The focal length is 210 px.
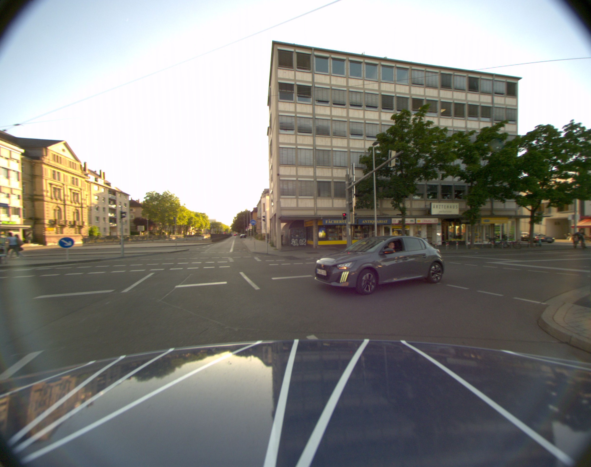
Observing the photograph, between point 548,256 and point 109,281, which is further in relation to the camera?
point 548,256

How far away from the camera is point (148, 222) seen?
246 ft

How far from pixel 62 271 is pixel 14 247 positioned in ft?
25.1

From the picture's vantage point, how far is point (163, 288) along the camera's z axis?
21.6ft

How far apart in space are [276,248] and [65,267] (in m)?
14.7

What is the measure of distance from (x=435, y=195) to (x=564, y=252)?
507 inches

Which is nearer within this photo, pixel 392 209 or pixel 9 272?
pixel 9 272

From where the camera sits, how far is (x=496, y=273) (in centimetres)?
861

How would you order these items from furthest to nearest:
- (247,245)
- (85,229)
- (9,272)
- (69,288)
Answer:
1. (85,229)
2. (247,245)
3. (9,272)
4. (69,288)

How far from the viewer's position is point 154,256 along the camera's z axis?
52.8ft

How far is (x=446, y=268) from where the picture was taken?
618 centimetres

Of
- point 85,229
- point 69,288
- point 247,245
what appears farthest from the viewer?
point 85,229

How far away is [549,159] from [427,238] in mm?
11274

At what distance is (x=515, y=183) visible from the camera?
1711cm

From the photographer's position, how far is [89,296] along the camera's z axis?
18.8ft

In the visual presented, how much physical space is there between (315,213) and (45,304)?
1768 cm

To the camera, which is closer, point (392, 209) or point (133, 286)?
point (133, 286)

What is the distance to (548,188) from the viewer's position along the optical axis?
2046 centimetres

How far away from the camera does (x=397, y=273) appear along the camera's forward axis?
535 centimetres

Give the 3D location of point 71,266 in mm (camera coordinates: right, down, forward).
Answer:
(-11749, 1615, 10805)

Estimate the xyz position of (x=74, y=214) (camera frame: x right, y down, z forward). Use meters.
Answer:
(-49.01, -4.61, 45.80)

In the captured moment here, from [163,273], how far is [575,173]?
30.6 m

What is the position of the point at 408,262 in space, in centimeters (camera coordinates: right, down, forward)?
(303, 71, 561)
